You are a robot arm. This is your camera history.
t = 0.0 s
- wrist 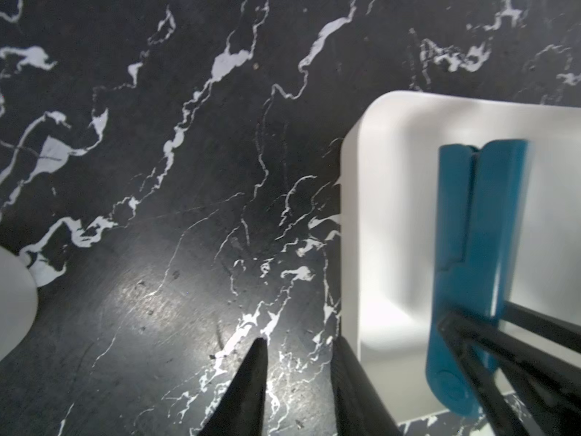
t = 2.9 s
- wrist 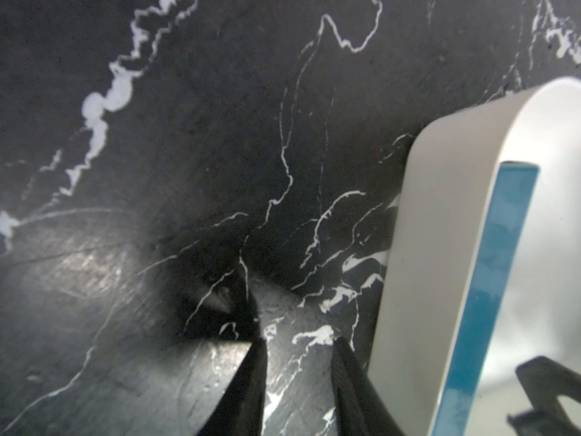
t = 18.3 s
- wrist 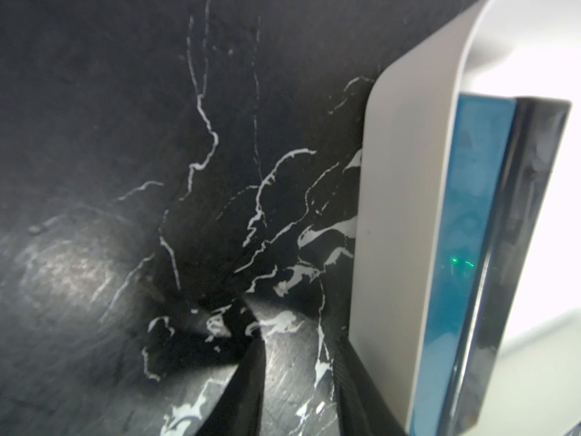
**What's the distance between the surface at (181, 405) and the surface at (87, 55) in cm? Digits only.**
10.7

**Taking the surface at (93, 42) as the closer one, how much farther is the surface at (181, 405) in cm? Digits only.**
3.1

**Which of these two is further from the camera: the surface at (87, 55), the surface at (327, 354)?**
surface at (327, 354)

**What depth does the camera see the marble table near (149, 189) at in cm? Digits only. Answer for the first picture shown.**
15.3

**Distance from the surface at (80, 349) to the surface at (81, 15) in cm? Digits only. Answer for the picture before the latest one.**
9.2

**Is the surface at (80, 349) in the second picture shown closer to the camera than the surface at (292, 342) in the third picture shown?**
Yes.

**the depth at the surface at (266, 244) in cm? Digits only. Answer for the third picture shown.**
8.9

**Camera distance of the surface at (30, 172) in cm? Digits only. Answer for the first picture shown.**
14.2

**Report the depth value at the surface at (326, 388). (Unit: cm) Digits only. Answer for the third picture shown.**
11.7

